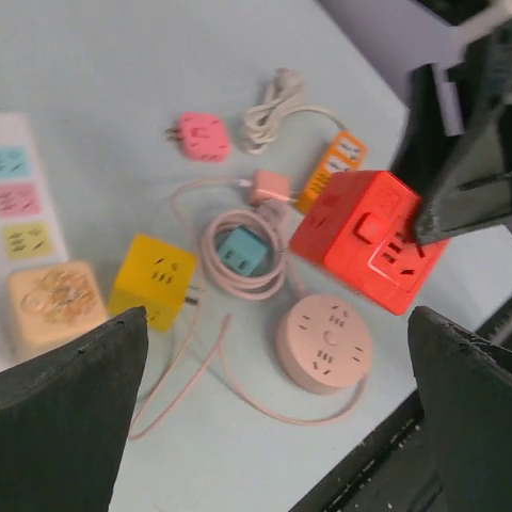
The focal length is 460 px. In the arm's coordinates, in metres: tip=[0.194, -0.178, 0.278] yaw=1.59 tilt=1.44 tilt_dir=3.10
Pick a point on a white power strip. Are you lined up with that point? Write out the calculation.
White power strip: at (6, 228)
Where the gripper would land if lowered straight down: (131, 449)
Offset right in the picture ≈ -0.133 m
Offset up in the picture ≈ 0.160 m
Picture right, in the arm's axes = (cos(yaw), sin(yaw)) = (cos(1.59), sin(1.59)) = (-0.019, 1.000)
Picture up, in the arm's axes = (-sin(yaw), cos(yaw)) = (-1.000, -0.019)
Move = offset right · picture right + offset up · picture up = -0.133 · (-0.019, 1.000) + 0.160 · (-1.000, -0.019) = (-0.157, -0.136) m
Target = tip + move = (0.194, -0.178) + (-0.157, -0.136) = (0.037, -0.314) m
Length of the move = √((-0.157)² + (-0.136)²) = 0.208 m
Lined up (within 0.02 m)? 0.208 ≥ 0.02, so no
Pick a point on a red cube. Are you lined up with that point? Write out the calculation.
Red cube: at (352, 239)
Where the gripper would land if lowered straight down: (131, 449)
Offset right in the picture ≈ 0.058 m
Offset up in the picture ≈ 0.067 m
Picture right, in the arm's axes = (cos(yaw), sin(yaw)) = (cos(1.59), sin(1.59)) = (-0.019, 1.000)
Picture up, in the arm's axes = (-sin(yaw), cos(yaw)) = (-1.000, -0.019)
Move = offset right · picture right + offset up · picture up = 0.058 · (-0.019, 1.000) + 0.067 · (-1.000, -0.019) = (-0.068, 0.057) m
Target = tip + move = (0.194, -0.178) + (-0.068, 0.057) = (0.126, -0.121) m
Length of the move = √((-0.068)² + 0.057²) = 0.089 m
Lined up (within 0.02 m)? 0.089 ≥ 0.02, so no
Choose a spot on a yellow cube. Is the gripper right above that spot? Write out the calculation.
Yellow cube: at (154, 276)
Where the gripper would land if lowered straight down: (131, 449)
Offset right in the picture ≈ -0.011 m, ignoring height (the point only appears right of the landing spot because of the viewpoint)
Offset up in the picture ≈ 0.128 m
Picture right, in the arm's axes = (cos(yaw), sin(yaw)) = (cos(1.59), sin(1.59)) = (-0.019, 1.000)
Picture up, in the arm's axes = (-sin(yaw), cos(yaw)) = (-1.000, -0.019)
Move = offset right · picture right + offset up · picture up = -0.011 · (-0.019, 1.000) + 0.128 · (-1.000, -0.019) = (-0.128, -0.013) m
Target = tip + move = (0.194, -0.178) + (-0.128, -0.013) = (0.066, -0.191) m
Length of the move = √((-0.128)² + (-0.013)²) = 0.129 m
Lined up (within 0.02 m)? 0.129 ≥ 0.02, so no
